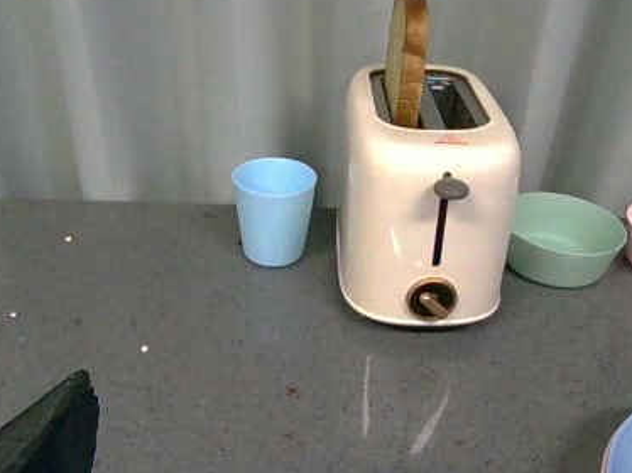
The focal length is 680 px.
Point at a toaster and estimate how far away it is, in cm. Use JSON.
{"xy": [423, 228], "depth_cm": 49.7}
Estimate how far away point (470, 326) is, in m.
0.574
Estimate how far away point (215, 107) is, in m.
0.693
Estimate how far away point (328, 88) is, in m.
0.702
